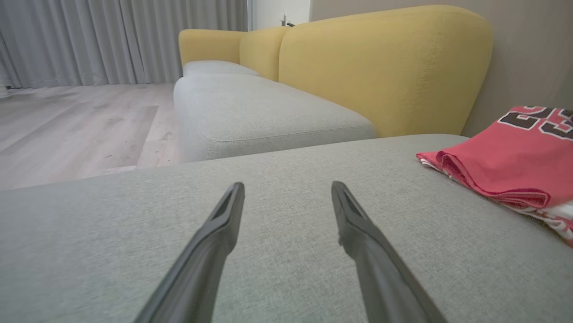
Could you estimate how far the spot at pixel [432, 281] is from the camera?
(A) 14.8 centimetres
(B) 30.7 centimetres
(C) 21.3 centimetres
A
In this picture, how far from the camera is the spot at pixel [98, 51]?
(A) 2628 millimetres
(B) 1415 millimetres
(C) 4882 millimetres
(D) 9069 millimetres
A
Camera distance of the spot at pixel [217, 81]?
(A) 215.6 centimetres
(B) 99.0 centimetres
B
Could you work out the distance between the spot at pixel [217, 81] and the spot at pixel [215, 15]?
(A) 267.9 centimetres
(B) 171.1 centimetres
A
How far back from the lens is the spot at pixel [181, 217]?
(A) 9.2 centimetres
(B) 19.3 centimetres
B
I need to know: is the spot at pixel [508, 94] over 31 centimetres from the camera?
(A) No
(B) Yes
B
